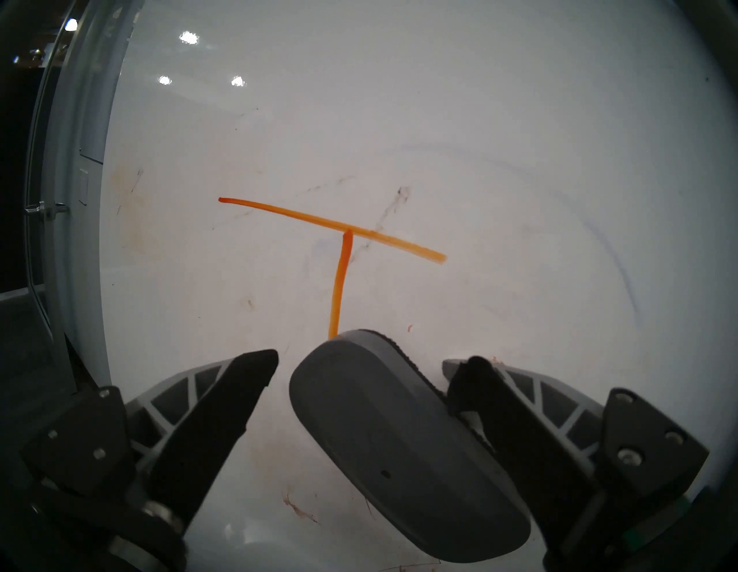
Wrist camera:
Prompt: What's the 3D distance pixel <365, 296> to the dark grey eraser @ <398, 440>?
Response: ~6.0 centimeters

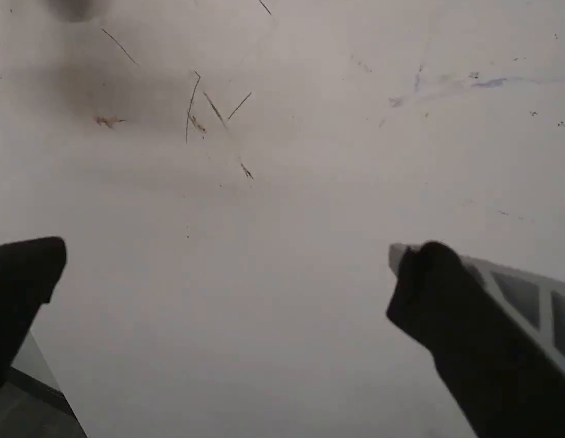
Prompt: What's the 3D distance pixel <374, 214> to pixel <143, 230>?
Response: ~20.2 centimeters

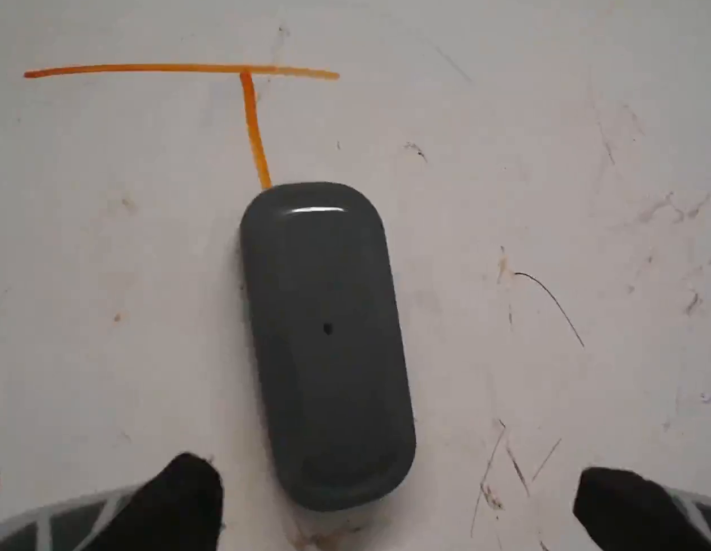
Prompt: What's the 3D distance the eraser @ <327, 343> to pixel <228, 29>?
Response: ~14.0 centimeters

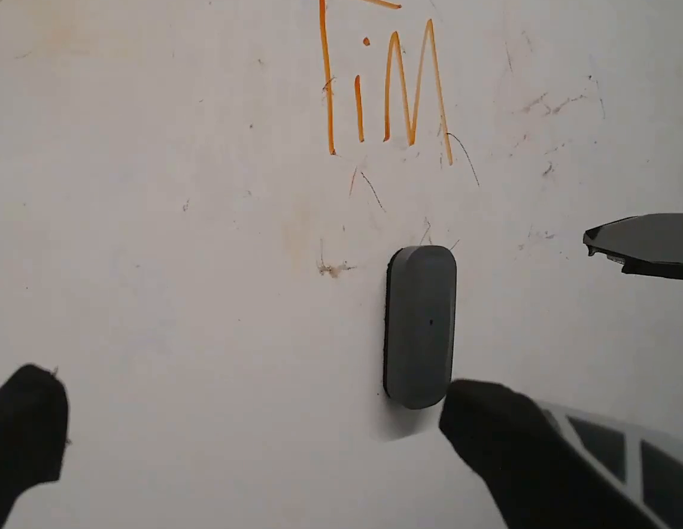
Prompt: What's the 3D distance the eraser @ <422, 323> to pixel <370, 152>?
Response: ~13.4 centimeters

